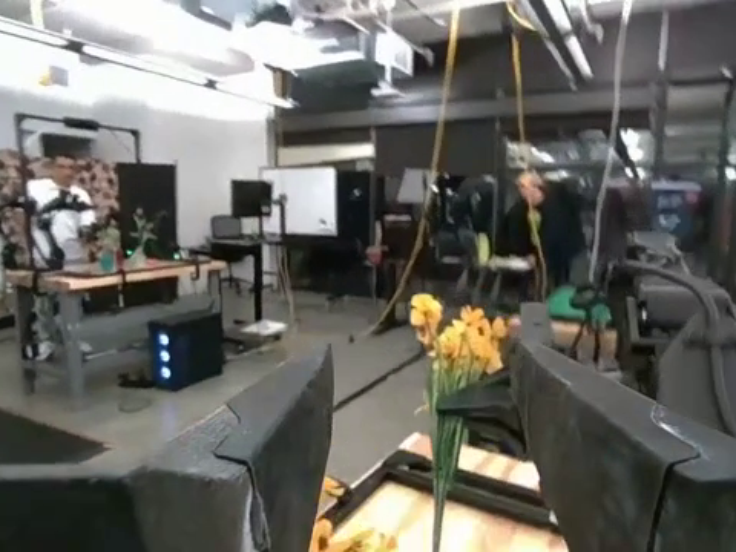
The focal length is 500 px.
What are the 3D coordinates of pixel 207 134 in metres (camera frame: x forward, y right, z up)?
(4.938, -1.579, 1.400)

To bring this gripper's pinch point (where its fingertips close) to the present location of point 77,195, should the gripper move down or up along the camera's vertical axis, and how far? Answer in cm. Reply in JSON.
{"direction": "up", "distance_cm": 58.2}

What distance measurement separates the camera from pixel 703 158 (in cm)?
396.5

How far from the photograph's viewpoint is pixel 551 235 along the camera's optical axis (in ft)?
13.691

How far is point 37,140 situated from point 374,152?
116.29 inches

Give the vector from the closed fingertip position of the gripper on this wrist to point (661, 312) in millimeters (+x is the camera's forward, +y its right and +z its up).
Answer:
(273, 218, -8)

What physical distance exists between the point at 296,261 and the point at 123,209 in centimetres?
226.6

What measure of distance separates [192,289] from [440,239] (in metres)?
2.192

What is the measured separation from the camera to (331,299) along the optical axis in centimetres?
586.9

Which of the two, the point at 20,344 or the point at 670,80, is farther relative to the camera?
the point at 670,80

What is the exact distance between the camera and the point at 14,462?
255.7 centimetres

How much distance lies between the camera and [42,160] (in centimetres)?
358.3

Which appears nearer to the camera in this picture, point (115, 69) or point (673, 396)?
point (673, 396)

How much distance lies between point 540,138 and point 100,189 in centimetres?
369.9

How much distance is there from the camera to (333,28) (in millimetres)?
4295

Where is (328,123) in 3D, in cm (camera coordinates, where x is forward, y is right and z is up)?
(542.4, -42.2, 165.9)

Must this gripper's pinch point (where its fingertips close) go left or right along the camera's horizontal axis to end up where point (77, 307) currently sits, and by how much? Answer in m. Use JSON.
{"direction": "left", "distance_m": 1.882}

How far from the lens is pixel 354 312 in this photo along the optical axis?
550.2 cm

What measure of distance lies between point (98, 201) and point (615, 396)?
4334mm

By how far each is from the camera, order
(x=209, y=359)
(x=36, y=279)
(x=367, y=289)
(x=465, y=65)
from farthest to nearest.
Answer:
1. (x=367, y=289)
2. (x=465, y=65)
3. (x=209, y=359)
4. (x=36, y=279)

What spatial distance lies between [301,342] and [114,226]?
5.929ft

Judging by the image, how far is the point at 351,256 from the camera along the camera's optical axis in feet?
18.139

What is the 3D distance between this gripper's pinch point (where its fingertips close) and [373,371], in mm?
3828

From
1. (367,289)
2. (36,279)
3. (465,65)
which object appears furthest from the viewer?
(367,289)

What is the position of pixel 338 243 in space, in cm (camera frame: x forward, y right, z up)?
(551.8, -32.7, 36.4)

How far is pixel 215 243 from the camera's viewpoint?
4256 mm

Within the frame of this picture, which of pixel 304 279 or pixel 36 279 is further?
pixel 304 279
